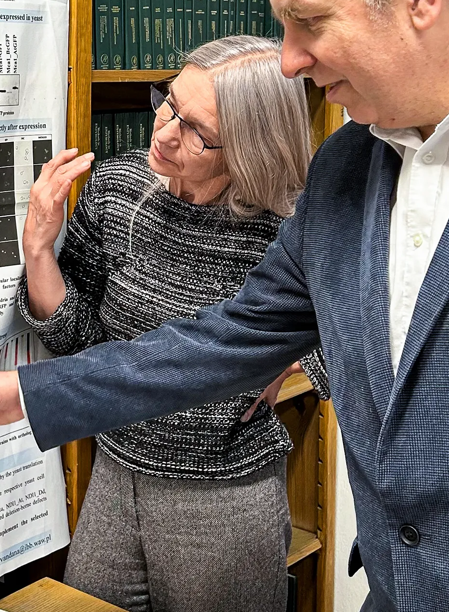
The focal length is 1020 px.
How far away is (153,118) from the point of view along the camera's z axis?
2.16 meters

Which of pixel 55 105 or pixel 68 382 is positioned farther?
pixel 55 105

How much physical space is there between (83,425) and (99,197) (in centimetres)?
53

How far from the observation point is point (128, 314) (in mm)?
1733

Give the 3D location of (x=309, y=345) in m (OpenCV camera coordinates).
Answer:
(0.12, 0.05, 1.40)

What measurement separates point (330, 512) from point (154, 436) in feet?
3.51

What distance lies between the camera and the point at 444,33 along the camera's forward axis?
1.05 meters

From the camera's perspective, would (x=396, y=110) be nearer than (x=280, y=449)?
Yes

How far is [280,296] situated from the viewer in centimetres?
135

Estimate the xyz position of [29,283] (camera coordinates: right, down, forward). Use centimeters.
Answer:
(-33, -4, 171)

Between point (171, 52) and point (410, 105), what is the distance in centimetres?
111

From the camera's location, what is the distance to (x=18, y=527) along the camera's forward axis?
181cm

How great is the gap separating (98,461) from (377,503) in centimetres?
79

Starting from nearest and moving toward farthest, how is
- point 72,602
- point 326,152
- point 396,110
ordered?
point 396,110 → point 326,152 → point 72,602

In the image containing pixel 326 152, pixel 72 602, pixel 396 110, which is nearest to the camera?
pixel 396 110

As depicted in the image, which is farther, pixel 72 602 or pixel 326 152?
pixel 72 602

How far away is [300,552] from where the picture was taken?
103 inches

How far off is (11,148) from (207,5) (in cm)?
73

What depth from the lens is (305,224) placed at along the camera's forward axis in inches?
51.4

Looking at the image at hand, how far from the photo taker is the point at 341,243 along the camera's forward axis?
124 centimetres

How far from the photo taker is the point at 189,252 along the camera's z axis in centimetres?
174

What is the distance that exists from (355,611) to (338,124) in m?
1.29

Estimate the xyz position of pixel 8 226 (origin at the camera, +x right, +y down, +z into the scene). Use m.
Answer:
(-0.36, -0.13, 1.70)
